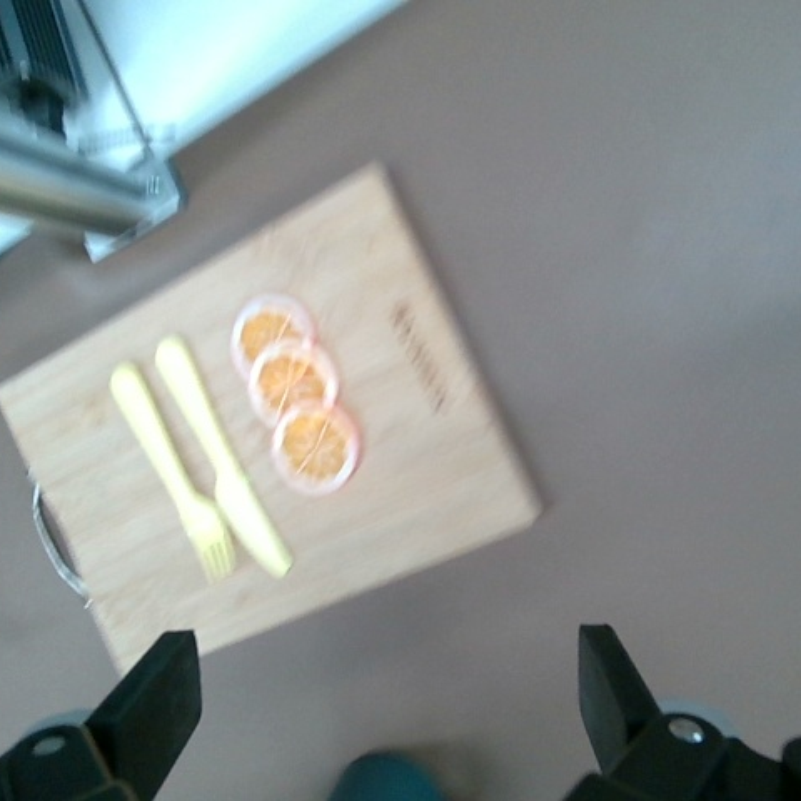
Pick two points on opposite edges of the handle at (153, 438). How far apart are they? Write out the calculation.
Real span ≈ 10.1 cm
Opposite edges: (118, 367), (184, 500)
Apparent span = √((184 − 118)² + (500 − 367)²) = 148 px
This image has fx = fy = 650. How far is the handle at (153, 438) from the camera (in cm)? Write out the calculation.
Depth = focal length × real span / apparent span = 650 × 10.1 / 148 = 44.4 cm
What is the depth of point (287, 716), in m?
0.457
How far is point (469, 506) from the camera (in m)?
0.404
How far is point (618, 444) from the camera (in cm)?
39.4
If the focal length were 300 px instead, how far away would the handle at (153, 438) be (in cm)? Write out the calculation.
Depth = focal length × real span / apparent span = 300 × 10.1 / 148 = 20.5 cm
